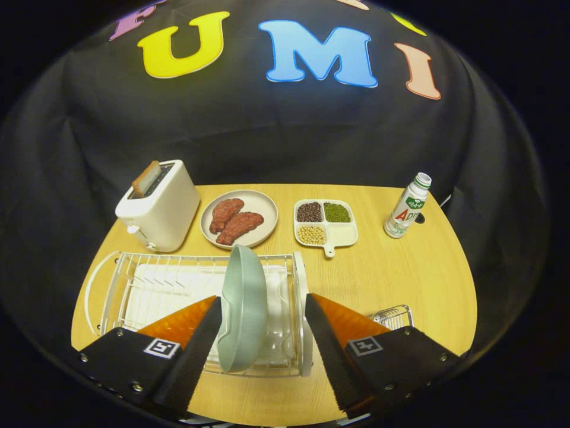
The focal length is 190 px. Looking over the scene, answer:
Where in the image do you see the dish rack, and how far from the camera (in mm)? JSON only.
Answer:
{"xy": [189, 279], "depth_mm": 348}

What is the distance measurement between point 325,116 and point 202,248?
549 mm

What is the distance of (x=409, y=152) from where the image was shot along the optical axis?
0.587 metres

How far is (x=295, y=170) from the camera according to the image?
0.663m

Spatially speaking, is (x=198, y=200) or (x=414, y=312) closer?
(x=414, y=312)

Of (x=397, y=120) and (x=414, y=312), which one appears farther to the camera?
(x=397, y=120)

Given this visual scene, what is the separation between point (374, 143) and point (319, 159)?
21.3cm

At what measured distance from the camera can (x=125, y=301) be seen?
0.937ft

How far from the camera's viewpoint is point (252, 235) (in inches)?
17.56

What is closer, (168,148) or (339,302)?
(339,302)

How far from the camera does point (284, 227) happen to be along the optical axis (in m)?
0.479

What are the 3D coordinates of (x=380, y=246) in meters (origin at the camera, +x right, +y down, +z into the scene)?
(0.237, 0.088, 0.432)

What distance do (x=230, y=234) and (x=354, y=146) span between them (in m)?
0.507

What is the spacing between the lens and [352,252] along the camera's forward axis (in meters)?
0.423

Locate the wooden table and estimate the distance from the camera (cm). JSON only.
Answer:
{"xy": [404, 279], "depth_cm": 35.5}

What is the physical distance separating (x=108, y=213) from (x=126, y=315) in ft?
2.304

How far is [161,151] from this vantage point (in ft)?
1.767

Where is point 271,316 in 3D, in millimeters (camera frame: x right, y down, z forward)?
(-21, 209, 301)

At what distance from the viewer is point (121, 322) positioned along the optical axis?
0.243 meters

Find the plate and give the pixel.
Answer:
[243, 309]

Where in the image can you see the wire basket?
(392, 317)
